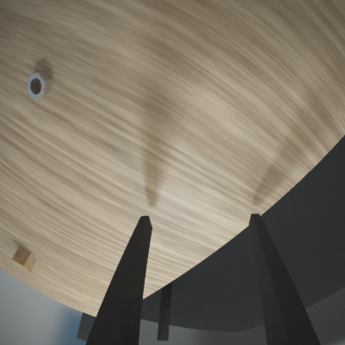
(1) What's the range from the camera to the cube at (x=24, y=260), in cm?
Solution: 19 cm.
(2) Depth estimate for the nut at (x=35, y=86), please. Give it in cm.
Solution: 8 cm.
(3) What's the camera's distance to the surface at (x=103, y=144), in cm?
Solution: 10 cm.
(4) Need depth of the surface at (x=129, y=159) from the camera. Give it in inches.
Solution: 4 in.
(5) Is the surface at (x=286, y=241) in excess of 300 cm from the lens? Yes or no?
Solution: No.
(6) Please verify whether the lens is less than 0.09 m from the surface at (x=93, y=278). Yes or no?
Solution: No.
